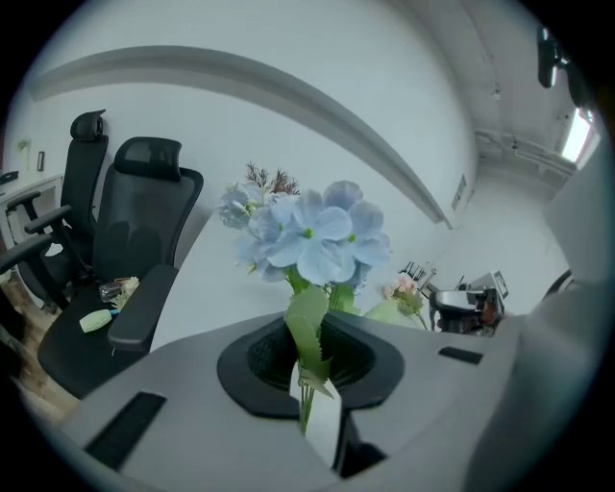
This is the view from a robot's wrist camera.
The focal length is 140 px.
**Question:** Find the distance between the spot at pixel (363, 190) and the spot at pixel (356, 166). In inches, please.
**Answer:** 8.1

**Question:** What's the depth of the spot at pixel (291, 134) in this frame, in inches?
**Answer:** 27.8

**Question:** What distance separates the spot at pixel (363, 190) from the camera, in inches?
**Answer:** 42.2

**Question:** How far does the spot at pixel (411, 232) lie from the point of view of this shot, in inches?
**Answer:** 65.1

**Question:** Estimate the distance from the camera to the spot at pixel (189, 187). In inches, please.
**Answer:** 19.5

